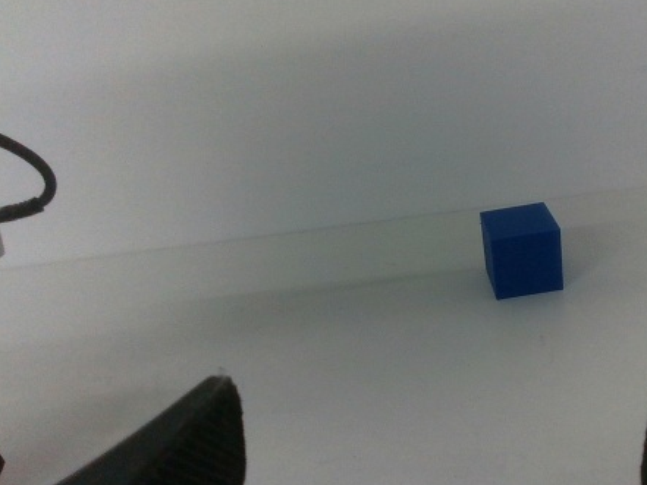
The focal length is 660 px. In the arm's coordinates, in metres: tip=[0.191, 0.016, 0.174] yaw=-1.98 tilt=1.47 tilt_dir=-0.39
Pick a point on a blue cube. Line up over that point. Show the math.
Blue cube: at (518, 227)
Going straight down, the gripper lands: below the image
Error right in the image ≈ 0.054 m
Error up in the image ≈ 0.340 m
Image right, in the arm's axes = (cos(yaw), sin(yaw)) = (cos(-1.98), sin(-1.98)) = (-0.398, -0.917)
Image up, in the arm's axes = (-sin(yaw), cos(yaw)) = (0.917, -0.398)
Move = error right × image right + error up × image up = 0.054 × (-0.398, -0.917) + 0.340 × (0.917, -0.398) = (0.290, -0.185) m
Goal = tip + move = (0.191, 0.016) + (0.290, -0.185) = (0.481, -0.169) m
Length of the move = √(0.290² + (-0.185)²) = 0.344 m
Already lined up (within 0.02 m)? 0.344 ≥ 0.02, so no
